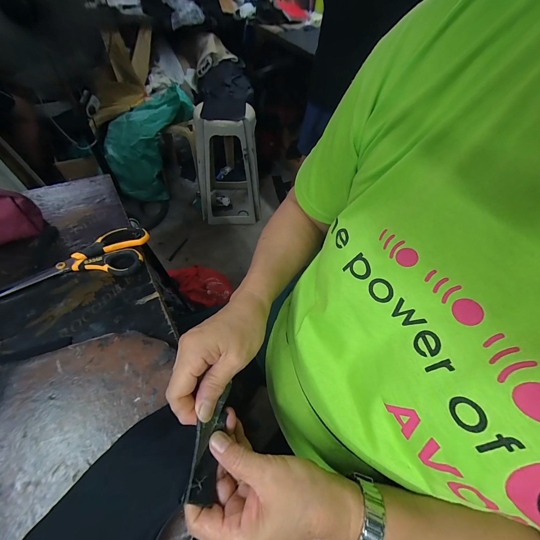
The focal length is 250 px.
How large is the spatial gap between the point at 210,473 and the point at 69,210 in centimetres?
47.6

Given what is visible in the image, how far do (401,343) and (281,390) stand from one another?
0.570 feet

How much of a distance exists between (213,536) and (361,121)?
0.340 metres

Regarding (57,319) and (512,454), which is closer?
(512,454)

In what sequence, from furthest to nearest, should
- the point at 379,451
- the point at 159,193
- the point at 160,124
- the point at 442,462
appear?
1. the point at 159,193
2. the point at 160,124
3. the point at 379,451
4. the point at 442,462

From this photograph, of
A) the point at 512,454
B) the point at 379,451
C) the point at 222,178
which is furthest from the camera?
the point at 222,178

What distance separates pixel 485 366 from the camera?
0.151m

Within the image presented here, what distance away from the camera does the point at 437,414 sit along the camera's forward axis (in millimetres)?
166

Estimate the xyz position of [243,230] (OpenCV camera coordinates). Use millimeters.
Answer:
(-152, -232, 1453)

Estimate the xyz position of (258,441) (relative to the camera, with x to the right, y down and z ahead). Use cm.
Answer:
(-2.1, 30.6, 44.6)

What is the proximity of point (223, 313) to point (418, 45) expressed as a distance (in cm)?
25.0

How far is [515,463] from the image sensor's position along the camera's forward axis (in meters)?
0.139

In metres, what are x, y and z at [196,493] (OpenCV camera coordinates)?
(-0.058, 0.176, 0.196)

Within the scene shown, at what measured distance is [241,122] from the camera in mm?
1023

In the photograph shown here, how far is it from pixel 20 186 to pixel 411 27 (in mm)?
1809

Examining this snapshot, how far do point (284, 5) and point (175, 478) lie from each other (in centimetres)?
172.2

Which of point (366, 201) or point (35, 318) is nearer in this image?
point (366, 201)

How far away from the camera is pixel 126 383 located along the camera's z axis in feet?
0.867

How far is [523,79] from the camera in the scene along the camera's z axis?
0.133 meters

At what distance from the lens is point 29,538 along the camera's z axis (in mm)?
181

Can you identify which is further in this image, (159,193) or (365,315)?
(159,193)

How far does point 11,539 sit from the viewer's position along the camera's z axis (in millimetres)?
192

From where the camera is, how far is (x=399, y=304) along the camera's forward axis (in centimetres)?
19.7
